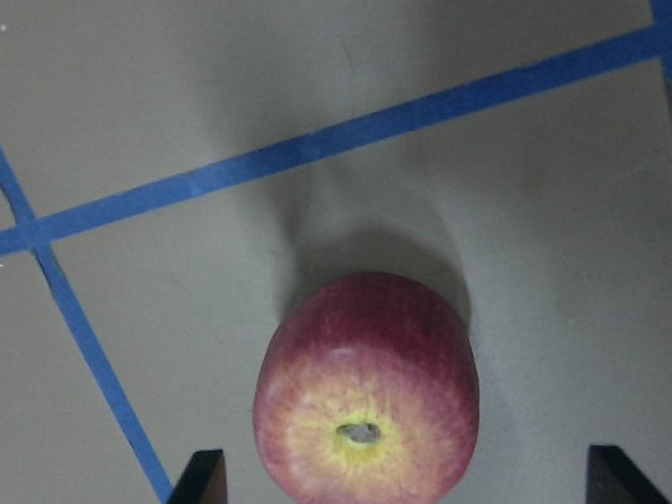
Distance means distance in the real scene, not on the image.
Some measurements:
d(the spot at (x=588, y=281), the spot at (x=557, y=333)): 2.3 centimetres.
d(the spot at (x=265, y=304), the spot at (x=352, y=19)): 10.6 centimetres.
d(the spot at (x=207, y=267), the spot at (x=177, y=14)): 8.9 centimetres.
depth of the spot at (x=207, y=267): 22.4 centimetres.
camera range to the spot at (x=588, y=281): 20.7 centimetres.
